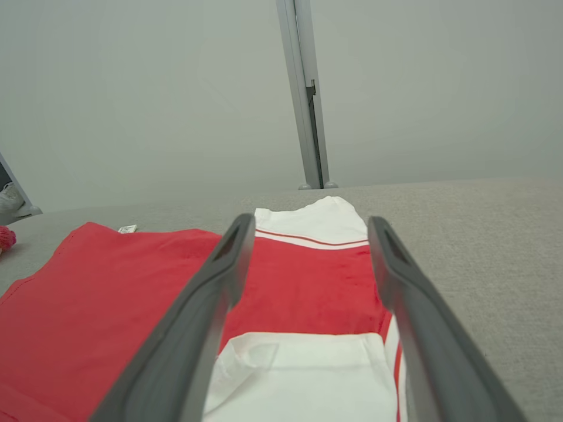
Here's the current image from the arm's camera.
For this image, determine the depth of the spot at pixel (414, 36). (in centimetres) Just the number.
Answer: 53.5
Work out which of the spot at pixel (172, 88) and the spot at pixel (525, 76) is closer to the camera.
Answer: spot at pixel (525, 76)
So how far is the spot at pixel (414, 36) from the spot at pixel (172, 88)? (in centimetres) Just the number.
Answer: 56.2
the spot at pixel (467, 172) further than 200 centimeters from cam
(Y/N)
Answer: N
From this vantage point, how far off is the spot at pixel (533, 186)? (in centimetres) Just the number.
Answer: 34.9
Camera-wise, the spot at pixel (294, 39) or the spot at pixel (164, 208), which is closer?
Answer: spot at pixel (164, 208)
If you measured straight from the spot at pixel (164, 208) to the spot at pixel (525, 76) with a ruler, what would you get? (in centimetres) Just the number.
Answer: 73.9
how far the spot at pixel (467, 172) from the spot at pixel (533, 186)
(in centimetres) Just the number.
Answer: 31.3
